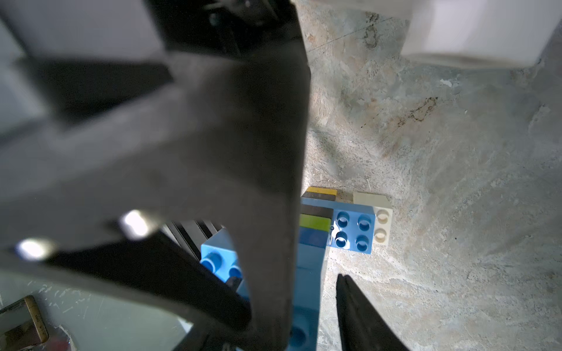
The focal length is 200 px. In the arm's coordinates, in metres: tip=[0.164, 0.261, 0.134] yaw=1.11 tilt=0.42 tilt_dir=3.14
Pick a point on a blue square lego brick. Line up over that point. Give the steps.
Blue square lego brick: pixel (354, 217)
Where the gripper would land: (309, 211)
Error right in the picture ≈ 0.041 m
Error up in the picture ≈ 0.012 m, ignoring height (the point only appears below the landing spot because of the viewpoint)
Picture right, in the arm's axes = (cos(yaw), sin(yaw)) = (cos(1.11), sin(1.11)) = (0.445, 0.896)
Picture up, in the arm's axes = (-sin(yaw), cos(yaw)) = (-0.896, 0.445)
Move = error right × picture right + error up × picture up = 0.041 × (0.445, 0.896) + 0.012 × (-0.896, 0.445) = (0.007, 0.042) m
Target = tip + move = (0.164, 0.261) + (0.007, 0.042) = (0.171, 0.303) m
Distance to move = √(0.007² + 0.042²) = 0.043 m
Lined up before moving (within 0.02 m)? 0.043 ≥ 0.02, so no
